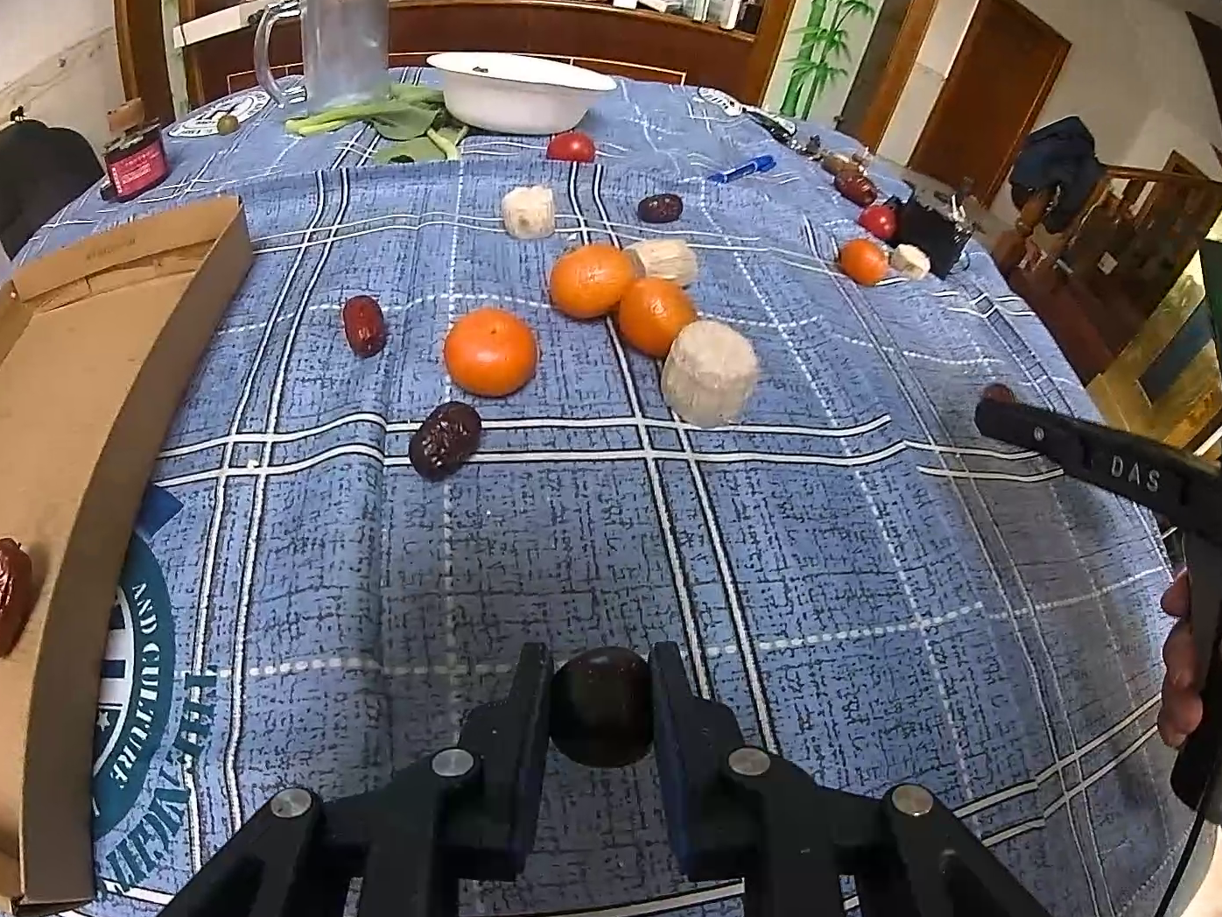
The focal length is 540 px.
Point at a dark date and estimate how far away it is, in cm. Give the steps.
Pixel: (450, 435)
Opposite edges: (424, 420), (466, 460)
Apparent span = √((466 - 424)² + (460 - 420)²) = 58 px
Real span ≈ 1.9 cm
Depth = focal length · real span / apparent span = 540 · 1.9 / 58 = 17.7 cm
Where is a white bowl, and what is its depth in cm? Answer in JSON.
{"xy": [488, 91], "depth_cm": 28.7}
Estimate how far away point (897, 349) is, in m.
0.26
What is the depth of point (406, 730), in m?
0.13
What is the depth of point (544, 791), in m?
0.12
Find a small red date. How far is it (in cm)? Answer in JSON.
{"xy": [362, 316], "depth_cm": 18.6}
